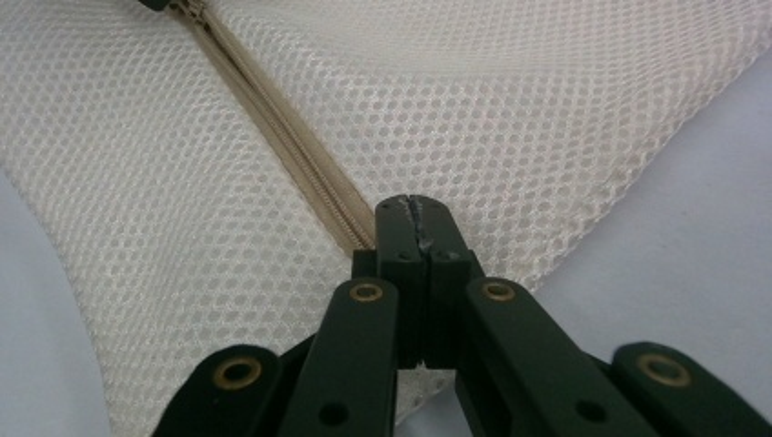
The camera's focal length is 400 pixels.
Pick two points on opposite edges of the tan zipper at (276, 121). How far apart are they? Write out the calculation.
Actual span ≈ 1.1 cm
Endpoints: (262, 132), (294, 109)
Span in pixels = sqrt((294 - 262)^2 + (132 - 109)^2) = 39 px
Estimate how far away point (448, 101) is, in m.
0.10
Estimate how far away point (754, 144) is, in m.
0.11
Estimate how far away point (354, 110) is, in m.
0.11
